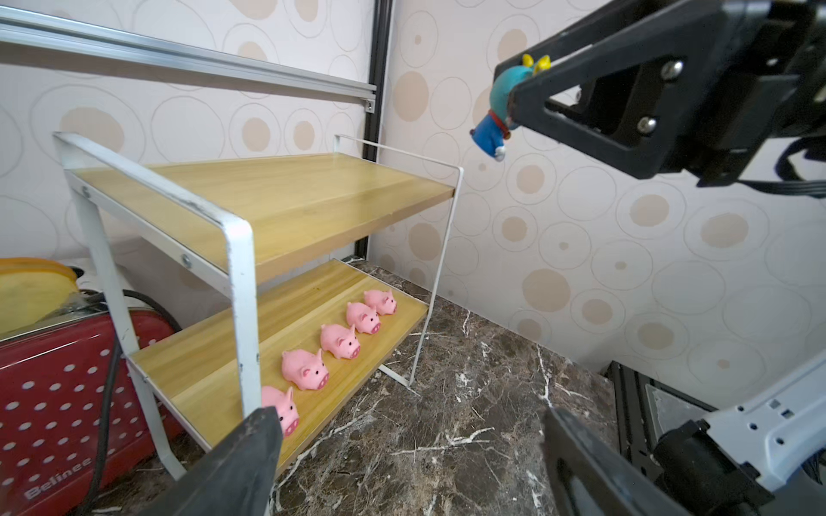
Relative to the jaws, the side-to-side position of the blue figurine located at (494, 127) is 1.8 in right.
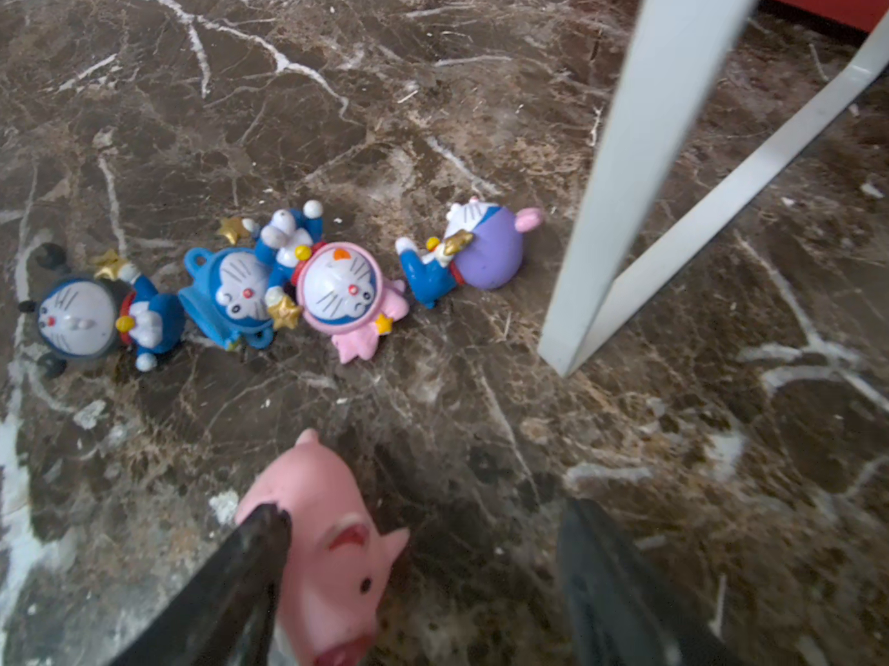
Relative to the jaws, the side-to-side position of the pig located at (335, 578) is 0.8 in left.
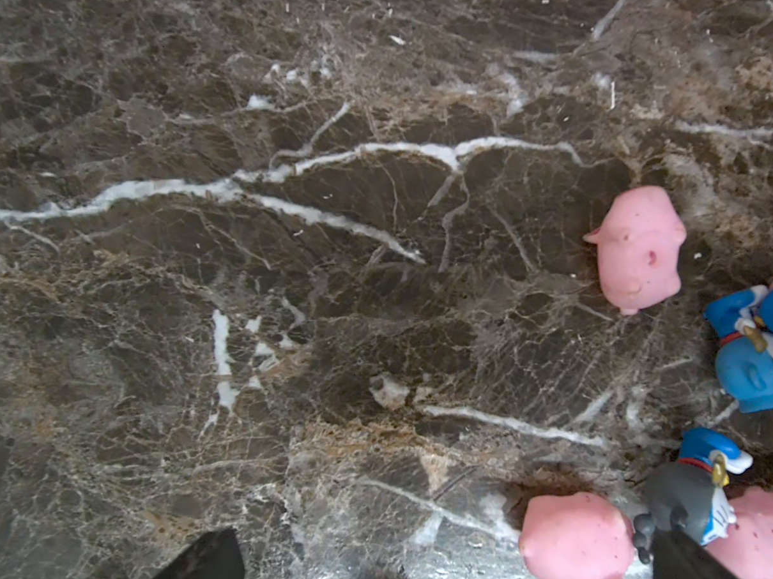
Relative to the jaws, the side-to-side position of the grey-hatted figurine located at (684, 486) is 3.6 in right.
